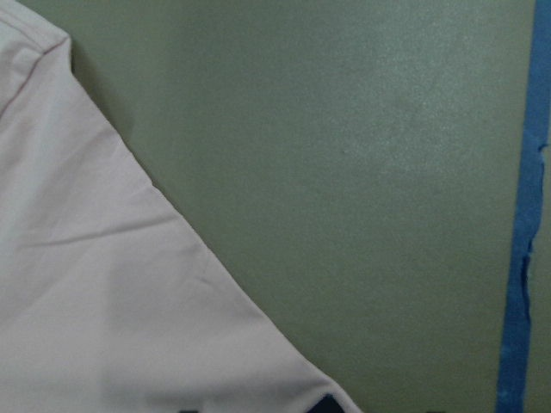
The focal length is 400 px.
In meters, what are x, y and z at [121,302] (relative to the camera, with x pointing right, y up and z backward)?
(-0.063, -0.040, -0.163)

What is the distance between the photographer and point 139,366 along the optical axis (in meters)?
0.158

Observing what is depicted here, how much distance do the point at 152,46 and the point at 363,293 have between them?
14.5 cm

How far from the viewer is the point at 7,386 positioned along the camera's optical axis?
16.0cm

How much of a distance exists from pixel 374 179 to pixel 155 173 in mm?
94

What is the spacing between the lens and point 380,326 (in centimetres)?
15.3

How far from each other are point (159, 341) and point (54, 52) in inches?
5.59

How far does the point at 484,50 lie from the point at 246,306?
148mm

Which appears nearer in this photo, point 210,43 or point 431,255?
point 431,255

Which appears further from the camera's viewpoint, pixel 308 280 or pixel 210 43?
pixel 210 43

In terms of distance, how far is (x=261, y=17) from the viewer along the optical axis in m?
0.183

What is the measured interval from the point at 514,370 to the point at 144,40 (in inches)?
8.15

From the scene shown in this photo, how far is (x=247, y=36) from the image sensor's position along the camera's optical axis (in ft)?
0.595

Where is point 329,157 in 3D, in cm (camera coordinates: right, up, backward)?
(2.2, 2.0, -16.8)

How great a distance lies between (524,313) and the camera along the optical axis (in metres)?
0.150

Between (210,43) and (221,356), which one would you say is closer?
(221,356)

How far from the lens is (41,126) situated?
7.12 inches

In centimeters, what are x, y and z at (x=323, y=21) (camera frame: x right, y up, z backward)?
(2.1, 8.3, -18.0)

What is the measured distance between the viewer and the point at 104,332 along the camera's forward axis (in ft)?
0.530

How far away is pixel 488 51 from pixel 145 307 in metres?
0.180

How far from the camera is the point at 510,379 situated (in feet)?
0.478
